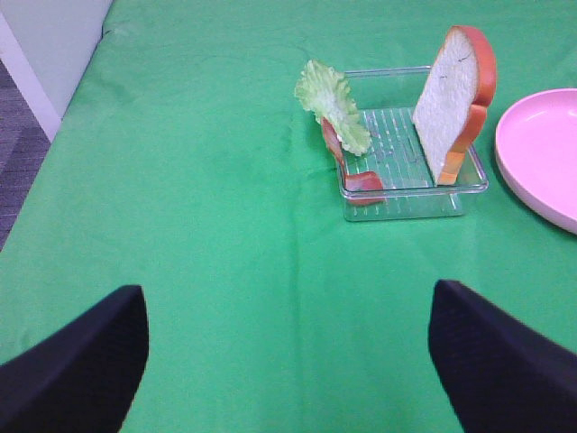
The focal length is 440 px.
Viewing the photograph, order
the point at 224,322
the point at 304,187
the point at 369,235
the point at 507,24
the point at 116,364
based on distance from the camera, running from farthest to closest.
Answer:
the point at 507,24 > the point at 304,187 > the point at 369,235 > the point at 224,322 > the point at 116,364

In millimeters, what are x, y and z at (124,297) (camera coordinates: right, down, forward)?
(-38, 24, 106)

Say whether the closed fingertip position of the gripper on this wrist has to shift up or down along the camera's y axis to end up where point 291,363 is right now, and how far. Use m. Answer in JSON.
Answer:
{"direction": "down", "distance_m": 0.100}

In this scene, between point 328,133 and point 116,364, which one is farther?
point 328,133

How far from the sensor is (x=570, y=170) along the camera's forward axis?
0.469 m

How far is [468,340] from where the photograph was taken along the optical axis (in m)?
0.100

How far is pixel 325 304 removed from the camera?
1.264 feet

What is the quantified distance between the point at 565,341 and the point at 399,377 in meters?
0.138

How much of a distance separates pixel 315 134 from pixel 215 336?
0.262 metres

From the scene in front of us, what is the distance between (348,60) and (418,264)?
0.335 metres

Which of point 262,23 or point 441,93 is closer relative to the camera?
point 441,93

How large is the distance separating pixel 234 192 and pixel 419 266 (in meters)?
0.200

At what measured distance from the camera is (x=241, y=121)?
54.8cm

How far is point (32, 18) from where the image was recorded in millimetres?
506

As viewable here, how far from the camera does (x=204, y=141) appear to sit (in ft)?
1.729

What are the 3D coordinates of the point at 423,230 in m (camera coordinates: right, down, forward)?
(0.132, 0.033, 0.432)

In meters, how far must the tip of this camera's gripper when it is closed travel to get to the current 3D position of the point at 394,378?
0.261

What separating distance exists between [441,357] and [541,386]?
0.136 ft

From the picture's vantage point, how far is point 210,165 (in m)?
0.500

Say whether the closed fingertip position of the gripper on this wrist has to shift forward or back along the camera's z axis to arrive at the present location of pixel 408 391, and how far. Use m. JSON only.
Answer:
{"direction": "forward", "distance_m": 0.216}

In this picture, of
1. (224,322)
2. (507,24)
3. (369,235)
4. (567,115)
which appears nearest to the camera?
(224,322)

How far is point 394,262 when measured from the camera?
0.410 meters

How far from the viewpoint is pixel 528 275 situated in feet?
1.301

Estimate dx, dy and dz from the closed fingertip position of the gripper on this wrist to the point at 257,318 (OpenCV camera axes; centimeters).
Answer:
(-2.5, 7.2, 25.8)

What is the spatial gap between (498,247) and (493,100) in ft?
0.738

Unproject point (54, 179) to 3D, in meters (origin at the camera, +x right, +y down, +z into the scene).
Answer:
(-0.256, -0.020, 0.496)
